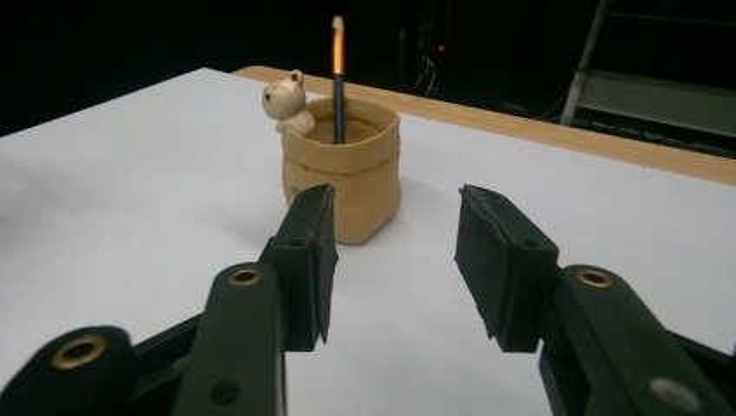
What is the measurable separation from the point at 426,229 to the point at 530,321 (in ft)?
0.622

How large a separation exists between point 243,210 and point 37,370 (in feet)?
0.819

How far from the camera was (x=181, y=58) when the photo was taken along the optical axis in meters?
1.261

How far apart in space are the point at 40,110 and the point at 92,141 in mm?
812

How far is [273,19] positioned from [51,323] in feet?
4.759

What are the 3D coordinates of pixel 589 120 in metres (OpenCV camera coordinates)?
(0.943, -0.371, 1.593)

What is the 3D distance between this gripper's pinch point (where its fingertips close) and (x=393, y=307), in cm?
11.5

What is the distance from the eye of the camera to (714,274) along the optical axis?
0.221 metres

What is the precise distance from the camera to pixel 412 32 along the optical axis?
179.3 cm

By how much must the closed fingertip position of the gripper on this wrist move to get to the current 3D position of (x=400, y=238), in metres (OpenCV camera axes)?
(0.014, 0.015, 0.148)

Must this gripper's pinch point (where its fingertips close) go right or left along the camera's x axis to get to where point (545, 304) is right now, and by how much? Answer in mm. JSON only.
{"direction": "right", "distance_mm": 26}

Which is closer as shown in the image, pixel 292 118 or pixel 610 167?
pixel 292 118

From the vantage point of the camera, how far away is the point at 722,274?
221mm

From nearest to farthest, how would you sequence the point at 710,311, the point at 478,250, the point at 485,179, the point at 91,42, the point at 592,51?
the point at 478,250, the point at 710,311, the point at 485,179, the point at 91,42, the point at 592,51

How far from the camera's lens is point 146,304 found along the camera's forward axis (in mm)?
226

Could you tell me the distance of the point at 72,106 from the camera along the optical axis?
1.032 meters

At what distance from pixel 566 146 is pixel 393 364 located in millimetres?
317

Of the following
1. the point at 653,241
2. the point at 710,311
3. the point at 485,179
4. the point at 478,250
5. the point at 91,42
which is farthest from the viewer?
the point at 91,42

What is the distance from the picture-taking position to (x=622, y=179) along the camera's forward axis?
30.1 cm

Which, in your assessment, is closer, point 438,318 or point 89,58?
point 438,318

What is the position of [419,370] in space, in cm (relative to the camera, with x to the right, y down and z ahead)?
(2.5, 8.0, 18.4)

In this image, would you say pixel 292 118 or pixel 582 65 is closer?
pixel 292 118

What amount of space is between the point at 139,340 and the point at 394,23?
4.802ft

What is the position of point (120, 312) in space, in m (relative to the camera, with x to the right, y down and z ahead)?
(-0.146, 0.062, 0.221)

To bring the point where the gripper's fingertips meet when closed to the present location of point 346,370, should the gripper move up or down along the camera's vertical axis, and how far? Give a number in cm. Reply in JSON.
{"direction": "down", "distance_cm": 7.4}

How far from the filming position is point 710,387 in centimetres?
4.8

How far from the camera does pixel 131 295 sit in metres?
0.231
